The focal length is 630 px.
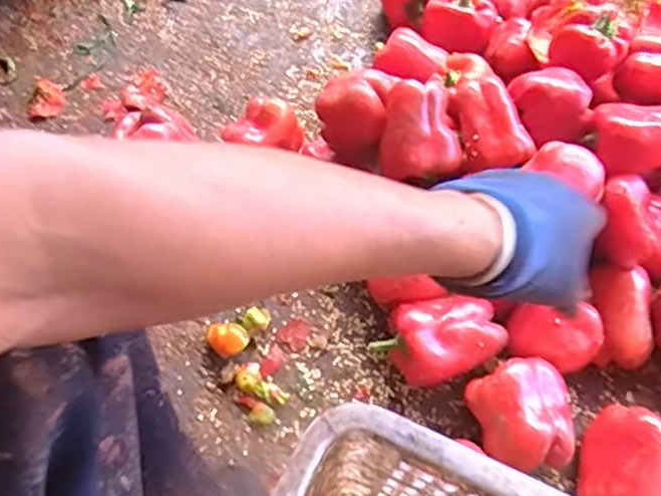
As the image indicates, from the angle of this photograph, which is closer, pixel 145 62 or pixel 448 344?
pixel 448 344

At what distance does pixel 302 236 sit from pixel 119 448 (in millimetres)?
188

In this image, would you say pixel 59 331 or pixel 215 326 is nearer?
pixel 59 331

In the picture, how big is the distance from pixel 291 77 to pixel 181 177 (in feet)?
2.352

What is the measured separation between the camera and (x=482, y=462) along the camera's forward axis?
37.0 cm

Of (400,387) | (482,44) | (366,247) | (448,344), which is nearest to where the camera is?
(366,247)

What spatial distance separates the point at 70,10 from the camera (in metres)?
1.015

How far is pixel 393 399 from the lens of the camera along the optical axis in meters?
0.682

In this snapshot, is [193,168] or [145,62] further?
[145,62]

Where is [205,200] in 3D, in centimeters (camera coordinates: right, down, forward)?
(-4.4, -1.7, 22.5)

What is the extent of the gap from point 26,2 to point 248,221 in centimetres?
100.4

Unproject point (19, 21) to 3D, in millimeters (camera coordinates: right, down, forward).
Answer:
(-493, -359, 1023)

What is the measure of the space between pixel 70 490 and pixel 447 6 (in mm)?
743

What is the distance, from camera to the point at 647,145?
24.88 inches

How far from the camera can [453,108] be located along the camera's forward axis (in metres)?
0.696

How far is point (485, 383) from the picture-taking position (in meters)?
0.605

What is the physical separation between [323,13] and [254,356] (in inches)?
21.56

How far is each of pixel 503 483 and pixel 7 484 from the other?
0.260 m

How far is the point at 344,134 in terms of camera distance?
2.337 ft

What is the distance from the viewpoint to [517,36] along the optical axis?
32.65 inches

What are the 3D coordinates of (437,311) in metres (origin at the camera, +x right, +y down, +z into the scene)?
(0.110, 0.065, 0.646)

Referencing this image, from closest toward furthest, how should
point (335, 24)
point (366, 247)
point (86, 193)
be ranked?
point (86, 193), point (366, 247), point (335, 24)

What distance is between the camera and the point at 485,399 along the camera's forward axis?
0.594 meters
